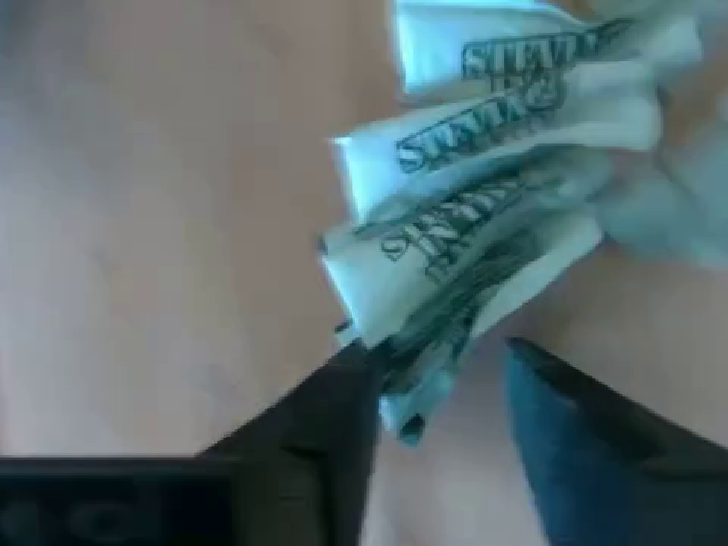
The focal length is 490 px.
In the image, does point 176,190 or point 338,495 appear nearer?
point 338,495

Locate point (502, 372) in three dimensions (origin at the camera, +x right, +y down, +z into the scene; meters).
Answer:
(0.028, 0.020, 0.095)

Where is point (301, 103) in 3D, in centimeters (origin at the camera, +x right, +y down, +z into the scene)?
(-1.2, -3.4, 9.9)

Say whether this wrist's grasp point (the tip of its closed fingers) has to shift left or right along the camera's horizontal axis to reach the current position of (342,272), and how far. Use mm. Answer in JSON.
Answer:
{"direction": "left", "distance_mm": 23}

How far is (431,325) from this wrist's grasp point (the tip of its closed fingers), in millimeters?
23

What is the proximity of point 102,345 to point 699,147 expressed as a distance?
124mm

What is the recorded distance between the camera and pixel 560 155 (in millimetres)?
85

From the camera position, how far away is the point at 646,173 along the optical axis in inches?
3.40

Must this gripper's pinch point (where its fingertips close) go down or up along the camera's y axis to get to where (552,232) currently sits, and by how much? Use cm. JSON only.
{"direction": "up", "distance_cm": 2.8}

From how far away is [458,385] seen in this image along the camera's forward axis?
97 millimetres

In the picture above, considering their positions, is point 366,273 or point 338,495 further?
point 366,273

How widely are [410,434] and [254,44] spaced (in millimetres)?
82

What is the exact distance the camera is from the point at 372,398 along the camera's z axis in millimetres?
84

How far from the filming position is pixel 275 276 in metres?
0.102

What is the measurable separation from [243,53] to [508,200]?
0.060 m

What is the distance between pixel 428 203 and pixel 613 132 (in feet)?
0.112

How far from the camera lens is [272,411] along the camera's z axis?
73 millimetres

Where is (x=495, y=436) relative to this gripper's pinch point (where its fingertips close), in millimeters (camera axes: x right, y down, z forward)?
(8, 13, -10)

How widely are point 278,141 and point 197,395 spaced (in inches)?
2.14

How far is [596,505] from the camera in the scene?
0.064 m

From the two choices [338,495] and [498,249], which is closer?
[338,495]

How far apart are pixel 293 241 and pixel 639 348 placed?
0.073m

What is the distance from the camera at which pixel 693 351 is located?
92 millimetres

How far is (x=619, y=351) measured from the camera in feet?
0.308

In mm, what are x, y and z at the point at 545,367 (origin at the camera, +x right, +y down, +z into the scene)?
(33, 17, 88)
